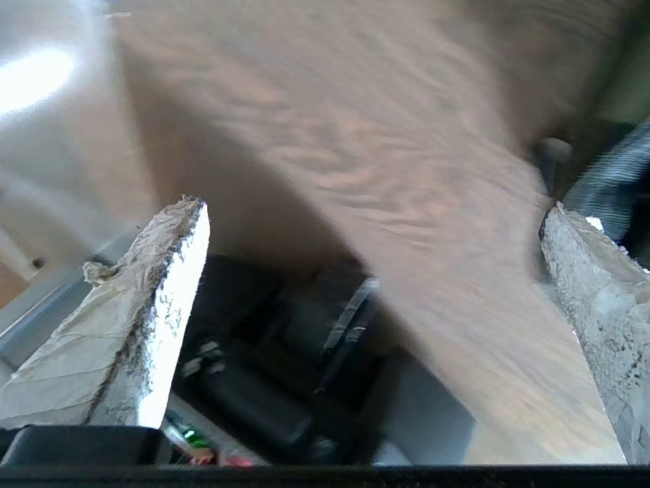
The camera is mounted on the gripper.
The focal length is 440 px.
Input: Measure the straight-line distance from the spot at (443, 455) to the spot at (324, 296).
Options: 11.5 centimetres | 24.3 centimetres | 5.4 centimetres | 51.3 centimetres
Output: 24.3 centimetres
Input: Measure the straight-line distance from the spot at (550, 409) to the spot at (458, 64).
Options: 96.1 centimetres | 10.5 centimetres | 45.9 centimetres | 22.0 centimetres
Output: 45.9 centimetres
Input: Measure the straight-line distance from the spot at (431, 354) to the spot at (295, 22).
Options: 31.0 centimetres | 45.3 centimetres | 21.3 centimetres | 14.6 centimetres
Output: 45.3 centimetres
